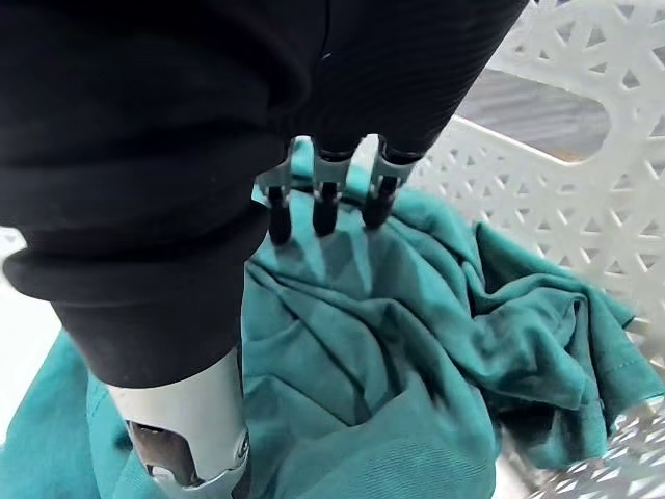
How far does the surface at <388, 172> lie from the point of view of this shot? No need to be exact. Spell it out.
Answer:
Thirteen centimetres.
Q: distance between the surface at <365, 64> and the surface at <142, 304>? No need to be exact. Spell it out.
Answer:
Seven centimetres.
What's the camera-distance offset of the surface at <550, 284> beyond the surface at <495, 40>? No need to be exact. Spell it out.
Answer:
Nine centimetres.
